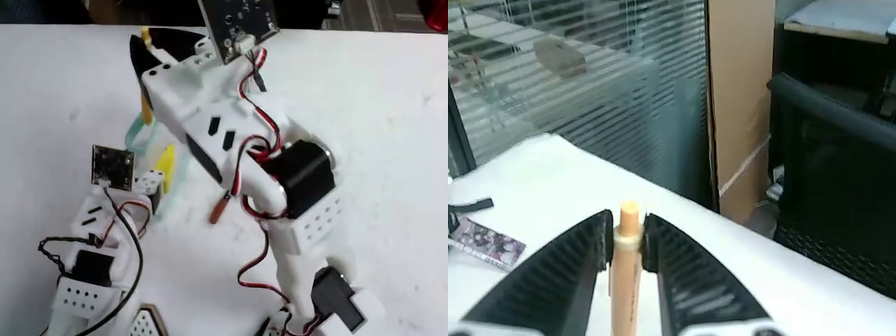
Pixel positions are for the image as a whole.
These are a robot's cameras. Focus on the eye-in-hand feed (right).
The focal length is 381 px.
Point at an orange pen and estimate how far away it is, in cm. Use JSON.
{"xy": [626, 296], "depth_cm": 15.0}
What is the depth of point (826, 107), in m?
0.501
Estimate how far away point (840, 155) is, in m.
0.554
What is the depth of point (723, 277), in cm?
10.0
